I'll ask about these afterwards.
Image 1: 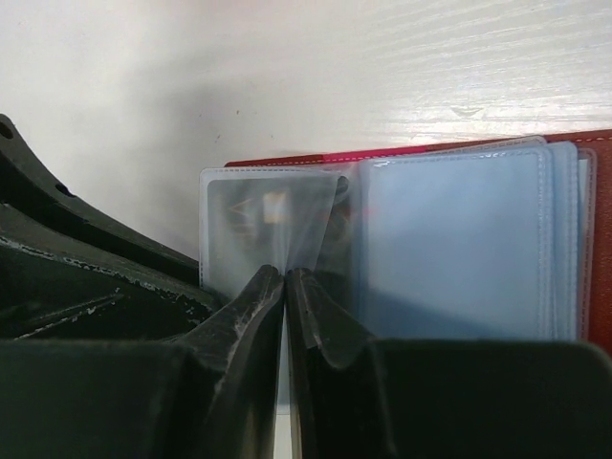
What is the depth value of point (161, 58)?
Around 23.4 cm.

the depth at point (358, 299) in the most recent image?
The camera is 14.7 cm from point (358, 299) in the most recent image.

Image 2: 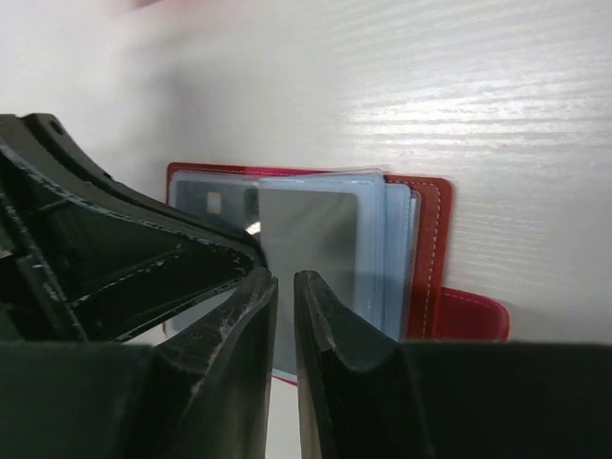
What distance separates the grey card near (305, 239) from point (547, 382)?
Roughly 15.0 cm in a straight line.

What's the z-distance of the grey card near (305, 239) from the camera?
I'd say 18.1 cm.

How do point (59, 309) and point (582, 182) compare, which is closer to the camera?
Point (582, 182) is the nearer one.

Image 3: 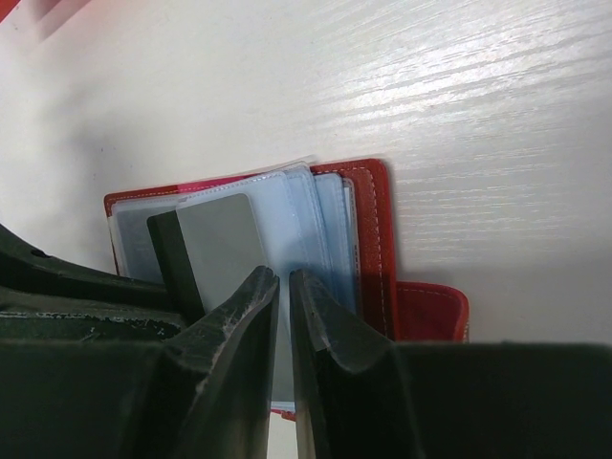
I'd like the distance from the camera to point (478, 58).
About 11.2 cm from the camera.

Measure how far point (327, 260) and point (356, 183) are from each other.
Roughly 2.8 cm.

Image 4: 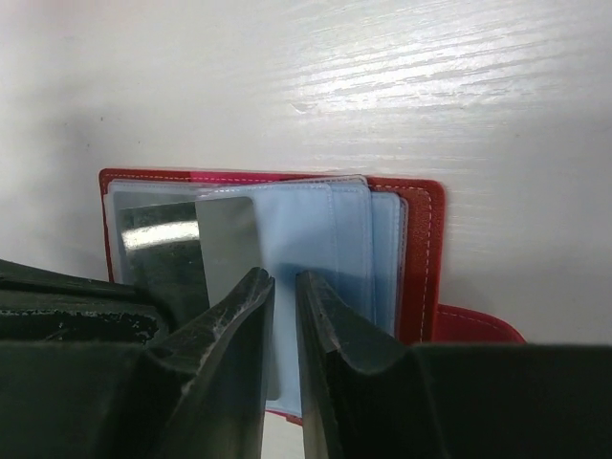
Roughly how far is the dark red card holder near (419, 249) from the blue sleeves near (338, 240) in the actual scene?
roughly 2.6 cm

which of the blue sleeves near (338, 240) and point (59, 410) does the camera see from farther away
It would be the blue sleeves near (338, 240).

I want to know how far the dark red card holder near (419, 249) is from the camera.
The depth is 13.5 cm.

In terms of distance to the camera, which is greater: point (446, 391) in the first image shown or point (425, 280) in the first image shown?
I'd go with point (425, 280) in the first image shown.

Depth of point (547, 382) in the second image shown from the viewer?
About 3.3 cm.

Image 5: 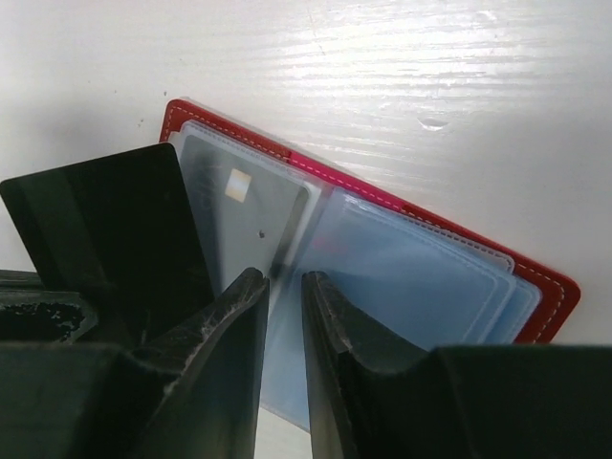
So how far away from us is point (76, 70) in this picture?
Approximately 18.6 cm.

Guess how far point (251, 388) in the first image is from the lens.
It's about 7.5 cm away.

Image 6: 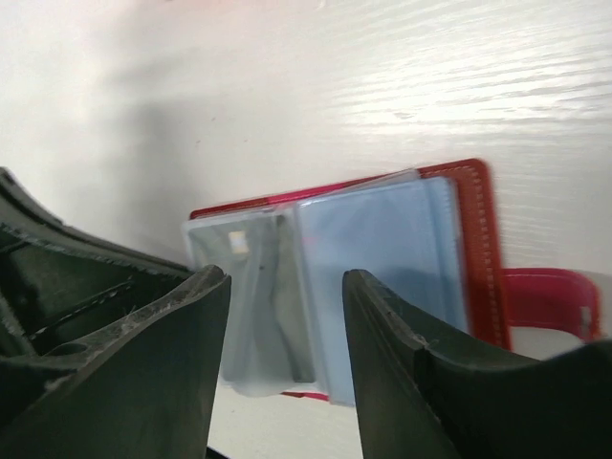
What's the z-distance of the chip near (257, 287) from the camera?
Maybe 20.7 cm.

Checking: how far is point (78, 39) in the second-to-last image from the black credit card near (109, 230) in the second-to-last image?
My estimate is 10.3 cm.

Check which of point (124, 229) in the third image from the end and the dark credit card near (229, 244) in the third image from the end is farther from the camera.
Point (124, 229) in the third image from the end, by depth.

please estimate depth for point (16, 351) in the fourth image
It's roughly 3.3 cm from the lens.

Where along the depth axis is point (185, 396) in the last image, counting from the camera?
Its depth is about 9.2 cm.

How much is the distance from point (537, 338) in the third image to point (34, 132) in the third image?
Close to 29.0 cm.

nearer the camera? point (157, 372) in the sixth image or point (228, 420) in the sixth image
Point (157, 372) in the sixth image is nearer.

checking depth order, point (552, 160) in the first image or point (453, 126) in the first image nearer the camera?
Point (552, 160) in the first image is the nearer one.

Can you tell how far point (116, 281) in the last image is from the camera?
18.6 cm, roughly.

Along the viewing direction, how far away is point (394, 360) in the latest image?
8.0 cm.

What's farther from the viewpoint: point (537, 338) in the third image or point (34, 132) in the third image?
The farther one is point (34, 132) in the third image.

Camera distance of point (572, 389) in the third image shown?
Somewhere near 3.2 cm.

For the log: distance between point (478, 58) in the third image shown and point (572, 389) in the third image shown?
Straight line: 10.2 cm.

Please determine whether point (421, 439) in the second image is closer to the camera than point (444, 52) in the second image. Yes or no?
Yes.

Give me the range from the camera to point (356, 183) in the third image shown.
13.7 cm.

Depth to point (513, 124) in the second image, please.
14.3 cm from the camera.

